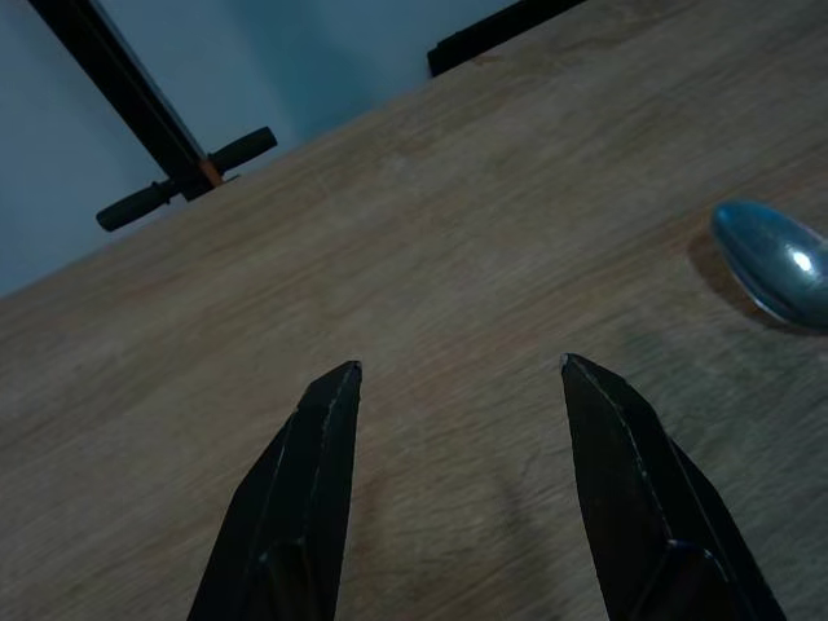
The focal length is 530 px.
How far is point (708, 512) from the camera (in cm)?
6.7
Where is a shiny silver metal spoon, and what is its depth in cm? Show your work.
Location: (778, 258)
Endpoints: (755, 301), (795, 221)
Size in pixels = √((795 - 755)² + (301 - 221)²) = 89 px
Physical size ≈ 3.3 cm
Distance = focal length · physical size / size in pixels = 530 · 3.3 / 89 = 19.7 cm
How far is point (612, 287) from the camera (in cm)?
23.6
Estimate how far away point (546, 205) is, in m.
0.28
